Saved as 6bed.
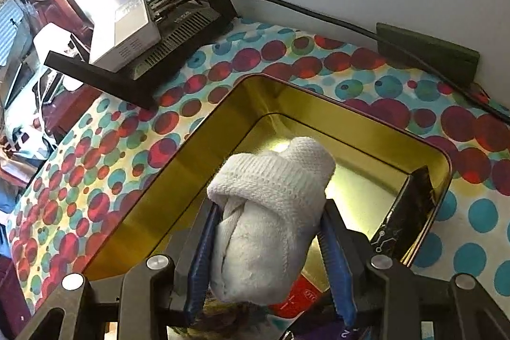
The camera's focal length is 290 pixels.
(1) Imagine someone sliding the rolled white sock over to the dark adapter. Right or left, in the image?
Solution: Right.
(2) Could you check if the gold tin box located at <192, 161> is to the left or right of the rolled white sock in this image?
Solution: Left.
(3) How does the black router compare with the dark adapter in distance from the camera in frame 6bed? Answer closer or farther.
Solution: Farther.
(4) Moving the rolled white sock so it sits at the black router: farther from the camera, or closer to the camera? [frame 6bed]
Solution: Farther.
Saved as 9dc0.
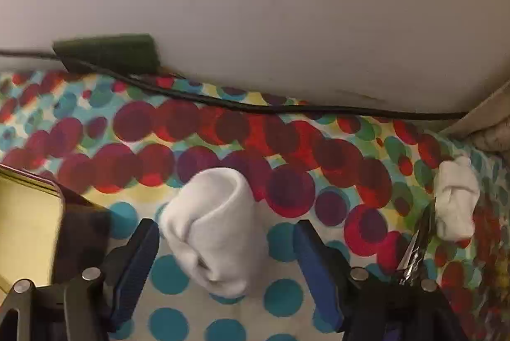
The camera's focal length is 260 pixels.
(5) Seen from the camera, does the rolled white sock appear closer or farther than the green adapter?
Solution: Closer.
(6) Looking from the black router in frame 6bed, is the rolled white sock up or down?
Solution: Down.
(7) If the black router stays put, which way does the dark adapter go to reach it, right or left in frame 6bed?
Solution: Left.
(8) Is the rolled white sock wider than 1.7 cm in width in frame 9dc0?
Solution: Yes.
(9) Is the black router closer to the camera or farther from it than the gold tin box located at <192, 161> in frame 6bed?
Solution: Farther.
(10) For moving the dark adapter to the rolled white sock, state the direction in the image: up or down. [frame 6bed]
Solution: Down.
